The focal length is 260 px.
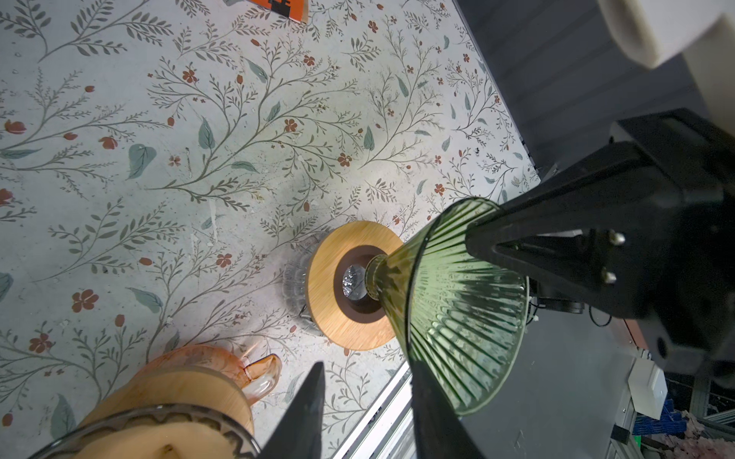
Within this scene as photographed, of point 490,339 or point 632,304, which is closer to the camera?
point 632,304

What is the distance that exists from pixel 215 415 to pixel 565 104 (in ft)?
2.25

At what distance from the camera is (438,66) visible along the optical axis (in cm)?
44.2

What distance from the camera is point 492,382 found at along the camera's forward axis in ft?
0.46

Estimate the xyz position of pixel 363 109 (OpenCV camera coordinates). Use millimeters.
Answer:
(-5, -158, 363)

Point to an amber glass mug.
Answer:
(222, 358)

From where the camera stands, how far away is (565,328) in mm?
522

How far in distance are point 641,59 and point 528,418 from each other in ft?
1.78

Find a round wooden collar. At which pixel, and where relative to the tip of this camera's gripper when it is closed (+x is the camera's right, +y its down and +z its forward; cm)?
(330,286), offset (-2.8, -1.0, 10.7)

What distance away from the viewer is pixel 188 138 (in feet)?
0.86

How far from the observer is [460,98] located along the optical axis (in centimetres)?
45.8

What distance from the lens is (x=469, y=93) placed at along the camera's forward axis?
47.1 centimetres

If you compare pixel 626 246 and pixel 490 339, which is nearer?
pixel 626 246

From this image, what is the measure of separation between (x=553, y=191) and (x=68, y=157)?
360 mm

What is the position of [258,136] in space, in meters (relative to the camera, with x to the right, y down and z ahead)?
(-0.124, -0.099, 0.294)

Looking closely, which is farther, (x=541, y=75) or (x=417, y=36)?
(x=541, y=75)

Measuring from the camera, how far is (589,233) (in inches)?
5.27

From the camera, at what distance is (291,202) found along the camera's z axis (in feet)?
0.99

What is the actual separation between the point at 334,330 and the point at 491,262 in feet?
0.40
